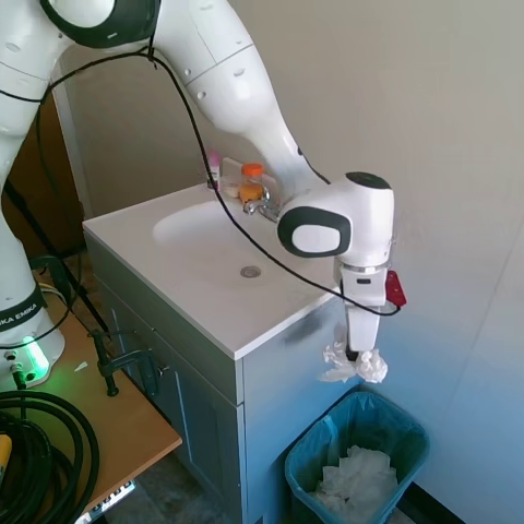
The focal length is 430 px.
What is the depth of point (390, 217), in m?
0.634
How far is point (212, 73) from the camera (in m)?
0.518
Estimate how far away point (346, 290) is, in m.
0.641
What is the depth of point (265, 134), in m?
0.658
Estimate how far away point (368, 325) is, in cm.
64.3
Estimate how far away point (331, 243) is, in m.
0.625
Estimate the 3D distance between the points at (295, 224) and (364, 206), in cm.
10.2
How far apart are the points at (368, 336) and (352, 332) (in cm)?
2.6
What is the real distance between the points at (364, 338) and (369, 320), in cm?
3.2
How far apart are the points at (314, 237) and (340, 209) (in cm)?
5.5
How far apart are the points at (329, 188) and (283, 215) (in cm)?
7.9
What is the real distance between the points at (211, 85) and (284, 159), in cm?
19.6
